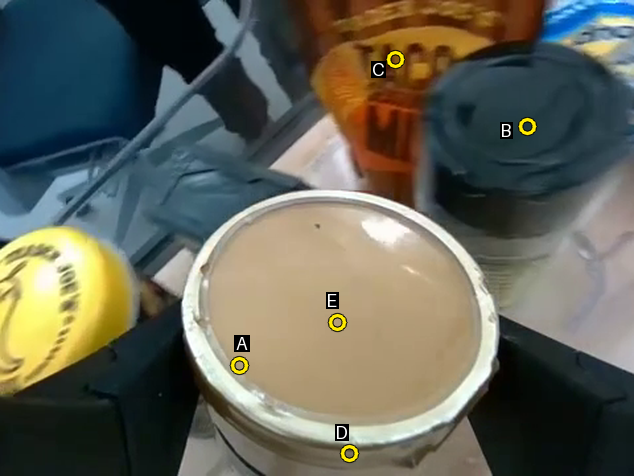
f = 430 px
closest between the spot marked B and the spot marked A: the spot marked A
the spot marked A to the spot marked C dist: 0.114 metres
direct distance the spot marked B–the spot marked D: 0.078 metres
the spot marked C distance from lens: 0.143 metres
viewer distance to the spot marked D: 0.065 metres
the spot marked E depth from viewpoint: 0.080 metres
